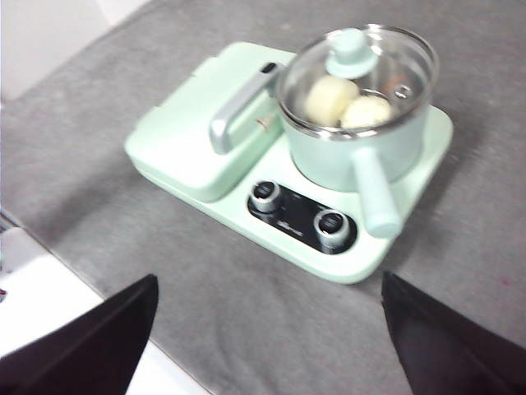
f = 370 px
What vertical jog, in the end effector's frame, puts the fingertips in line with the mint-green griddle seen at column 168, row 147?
37 mm down
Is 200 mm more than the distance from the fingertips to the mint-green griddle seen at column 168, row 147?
no
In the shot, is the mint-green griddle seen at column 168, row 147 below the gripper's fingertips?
no
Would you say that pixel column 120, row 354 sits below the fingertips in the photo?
yes
